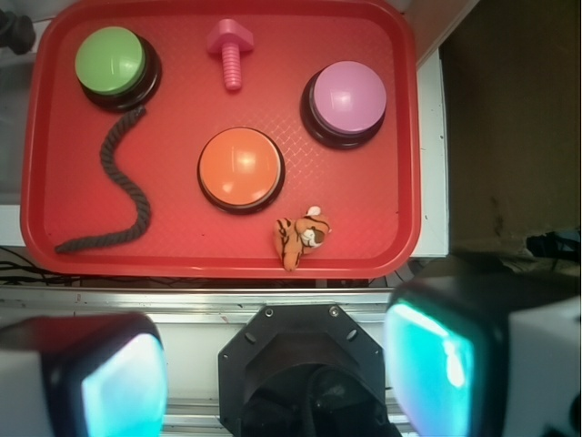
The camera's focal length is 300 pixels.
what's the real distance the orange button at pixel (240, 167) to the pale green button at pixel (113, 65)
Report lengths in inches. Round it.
Around 6 in, point to point.
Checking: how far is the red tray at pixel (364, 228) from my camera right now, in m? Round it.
Looks like 0.31 m.
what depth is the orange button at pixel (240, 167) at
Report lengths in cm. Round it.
Somewhere near 29 cm.
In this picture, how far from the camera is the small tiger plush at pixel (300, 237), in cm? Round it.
Roughly 29 cm.
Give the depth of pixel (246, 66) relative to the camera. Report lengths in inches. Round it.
Depth: 13 in.
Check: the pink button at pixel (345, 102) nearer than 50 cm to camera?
yes
